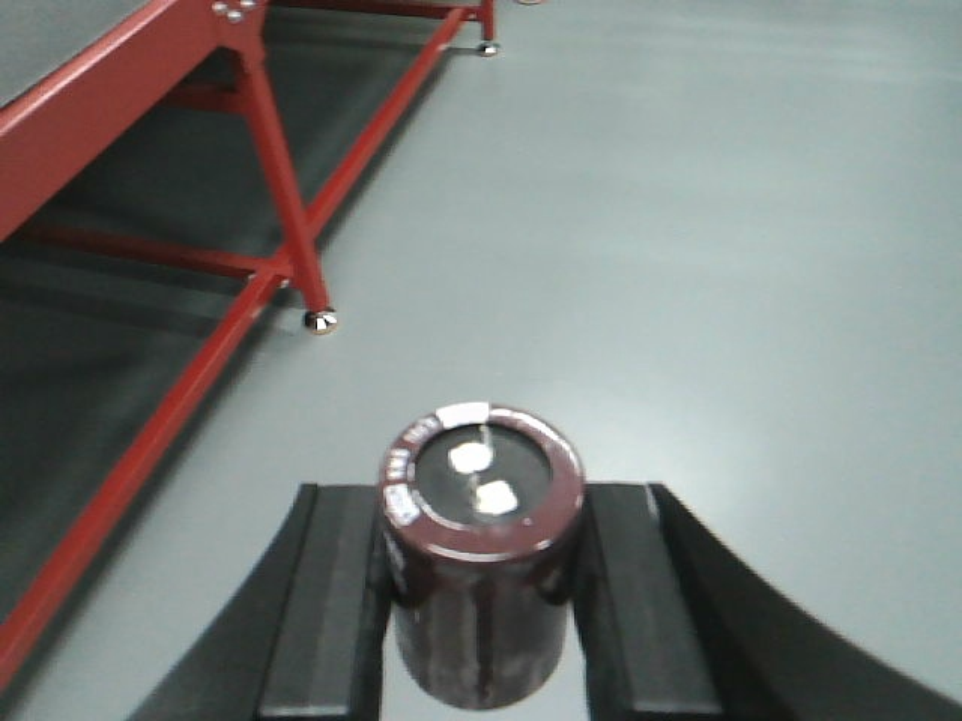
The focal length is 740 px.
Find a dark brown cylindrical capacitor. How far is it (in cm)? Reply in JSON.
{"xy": [483, 571], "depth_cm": 11.1}
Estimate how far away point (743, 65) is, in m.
2.235
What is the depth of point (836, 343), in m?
1.499
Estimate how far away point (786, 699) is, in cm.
7.4
